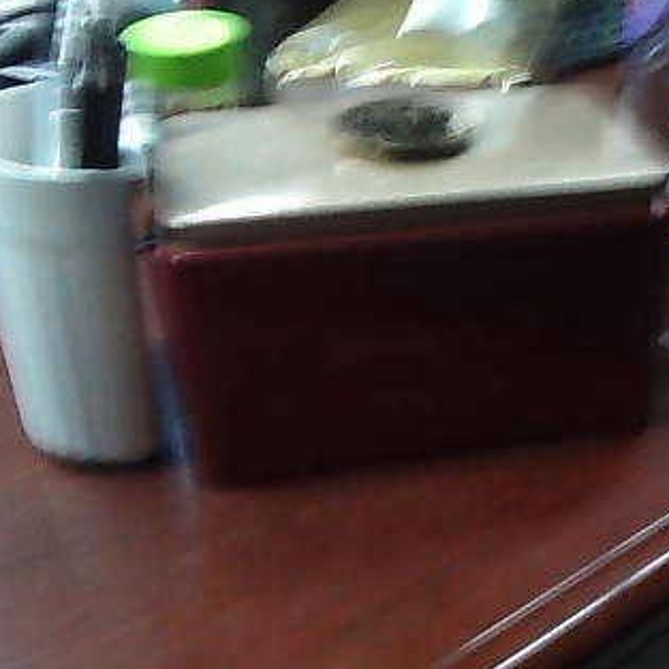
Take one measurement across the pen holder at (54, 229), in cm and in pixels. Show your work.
Actual size ≈ 12.5 cm
Edge pixels: (26, 85), (119, 463)
Apparent size = √((119 − 26)² + (463 − 85)²) = 389 px
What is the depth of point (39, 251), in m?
0.28
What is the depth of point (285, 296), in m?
0.28
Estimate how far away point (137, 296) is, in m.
0.30
